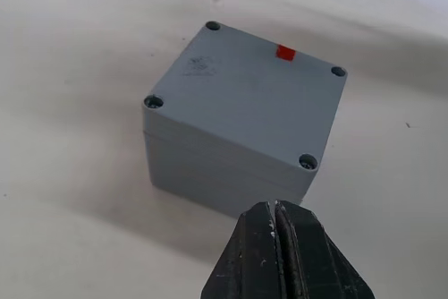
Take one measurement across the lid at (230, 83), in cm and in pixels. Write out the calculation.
Actual size ≈ 7.5 cm
Edges: (174, 63), (332, 122)
Size in the image = √((332 - 174)² + (122 - 63)²) = 169 px
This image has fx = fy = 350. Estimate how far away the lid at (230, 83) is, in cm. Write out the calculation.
Depth = focal length · actual size / size in the image = 350 · 7.5 / 169 = 15.5 cm
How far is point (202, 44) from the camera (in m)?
0.169
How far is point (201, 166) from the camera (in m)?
0.155
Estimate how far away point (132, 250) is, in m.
0.161
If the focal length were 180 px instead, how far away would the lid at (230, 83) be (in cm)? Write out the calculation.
Depth = focal length · actual size / size in the image = 180 · 7.5 / 169 = 8.0 cm
